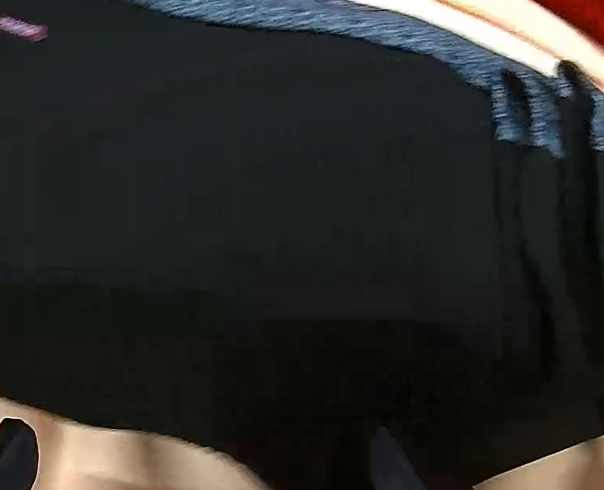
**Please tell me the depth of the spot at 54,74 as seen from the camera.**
0.168 meters

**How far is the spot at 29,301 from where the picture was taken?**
0.143 meters

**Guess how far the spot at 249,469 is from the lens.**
0.153 meters

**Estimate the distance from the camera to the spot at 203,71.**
0.188 meters

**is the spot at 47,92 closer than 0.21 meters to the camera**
yes

